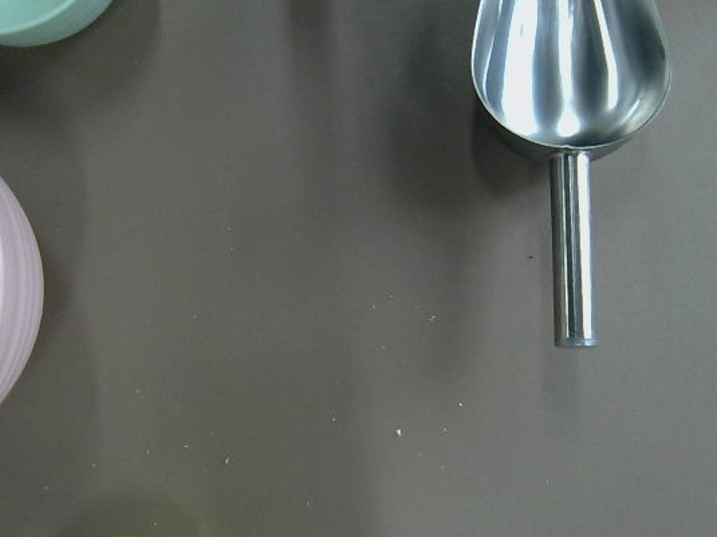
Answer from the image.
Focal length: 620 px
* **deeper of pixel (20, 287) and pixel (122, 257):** pixel (122, 257)
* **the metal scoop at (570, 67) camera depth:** 0.324 m
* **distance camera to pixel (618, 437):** 0.332 m
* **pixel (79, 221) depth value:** 0.363 m
